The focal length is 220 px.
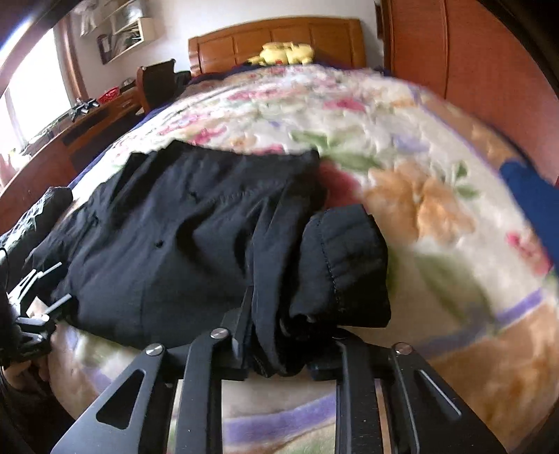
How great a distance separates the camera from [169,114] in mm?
756

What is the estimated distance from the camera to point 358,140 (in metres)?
0.33

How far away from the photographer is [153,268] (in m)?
0.16

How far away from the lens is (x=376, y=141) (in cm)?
32.6

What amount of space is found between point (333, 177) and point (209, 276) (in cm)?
20.1

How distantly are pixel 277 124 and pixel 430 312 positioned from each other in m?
0.44

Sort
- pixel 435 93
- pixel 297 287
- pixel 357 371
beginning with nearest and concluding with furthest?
1. pixel 357 371
2. pixel 297 287
3. pixel 435 93

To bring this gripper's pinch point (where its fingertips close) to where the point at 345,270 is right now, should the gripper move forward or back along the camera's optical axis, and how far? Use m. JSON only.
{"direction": "back", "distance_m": 0.046}

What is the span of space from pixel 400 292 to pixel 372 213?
0.10 m

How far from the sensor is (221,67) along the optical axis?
4.565 feet

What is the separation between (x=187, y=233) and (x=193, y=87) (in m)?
1.55

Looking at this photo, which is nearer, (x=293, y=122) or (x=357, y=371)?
(x=357, y=371)

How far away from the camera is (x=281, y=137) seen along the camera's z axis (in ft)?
1.23

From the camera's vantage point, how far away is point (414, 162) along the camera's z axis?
0.28 m

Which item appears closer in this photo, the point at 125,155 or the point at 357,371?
the point at 357,371

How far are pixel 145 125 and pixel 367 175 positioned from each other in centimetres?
97.7

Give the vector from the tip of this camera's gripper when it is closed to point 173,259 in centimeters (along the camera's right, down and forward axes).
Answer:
(-8.5, -2.0, 2.8)

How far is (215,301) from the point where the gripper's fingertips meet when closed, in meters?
0.05

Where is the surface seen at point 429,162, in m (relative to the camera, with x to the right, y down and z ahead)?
(0.248, -0.124, 0.274)

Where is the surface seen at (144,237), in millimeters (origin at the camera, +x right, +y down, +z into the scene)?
(-137, -1, 191)

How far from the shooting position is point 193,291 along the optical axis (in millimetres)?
145

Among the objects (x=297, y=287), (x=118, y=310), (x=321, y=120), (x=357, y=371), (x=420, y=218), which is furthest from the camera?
(x=321, y=120)

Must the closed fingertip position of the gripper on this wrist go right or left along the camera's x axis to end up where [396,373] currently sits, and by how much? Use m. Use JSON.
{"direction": "right", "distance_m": 0.039}

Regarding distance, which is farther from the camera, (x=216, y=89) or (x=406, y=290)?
(x=216, y=89)

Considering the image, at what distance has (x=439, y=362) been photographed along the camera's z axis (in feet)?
0.36

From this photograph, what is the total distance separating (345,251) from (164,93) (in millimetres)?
1717

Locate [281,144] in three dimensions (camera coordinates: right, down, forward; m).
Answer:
(0.006, -0.167, 0.357)
